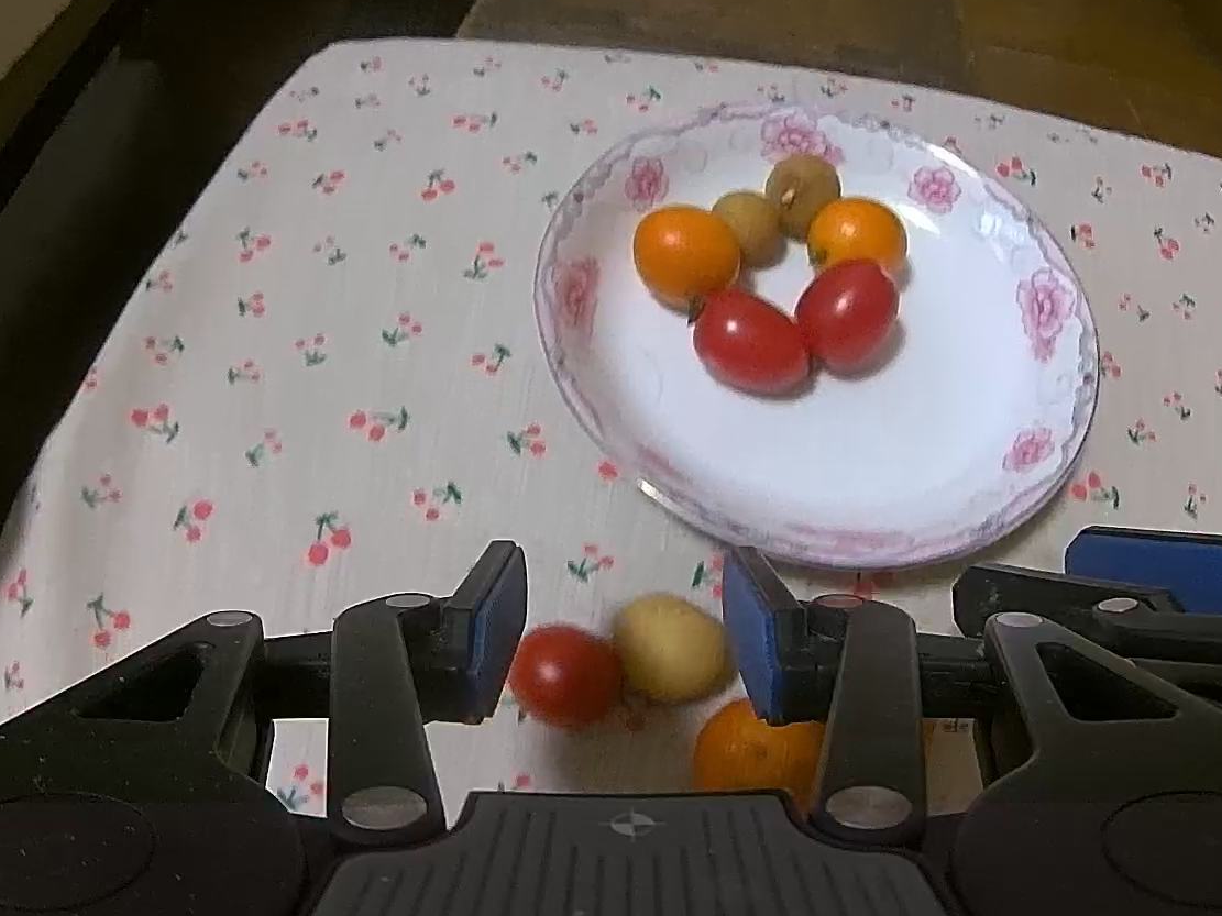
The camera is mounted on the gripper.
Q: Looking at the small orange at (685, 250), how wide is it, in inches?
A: 1.3 inches.
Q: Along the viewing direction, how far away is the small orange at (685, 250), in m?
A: 0.261 metres.
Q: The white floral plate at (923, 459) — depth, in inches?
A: 9.9 inches.
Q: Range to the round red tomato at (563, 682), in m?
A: 0.196 metres.
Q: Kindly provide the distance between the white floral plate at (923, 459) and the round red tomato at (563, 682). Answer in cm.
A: 13.3 centimetres.
